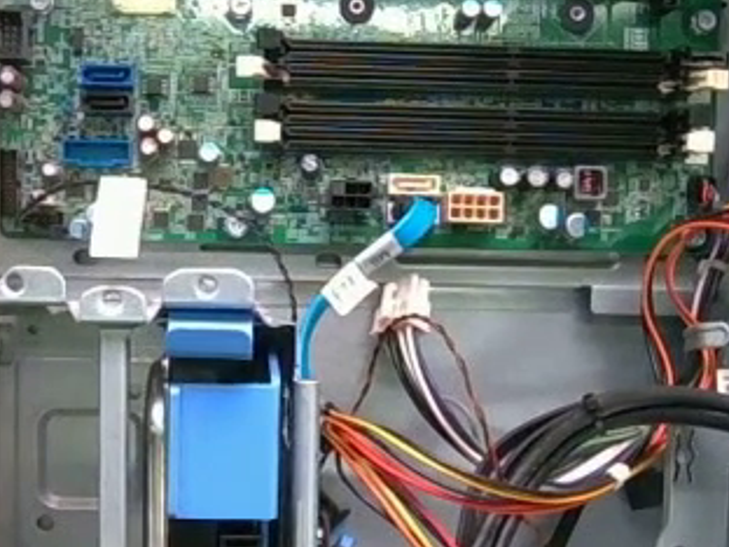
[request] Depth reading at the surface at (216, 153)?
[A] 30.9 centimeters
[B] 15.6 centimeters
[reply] A
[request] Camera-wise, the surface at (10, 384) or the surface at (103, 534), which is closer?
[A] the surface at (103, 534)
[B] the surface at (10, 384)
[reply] A
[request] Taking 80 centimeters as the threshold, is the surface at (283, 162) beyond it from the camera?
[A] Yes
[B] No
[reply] B
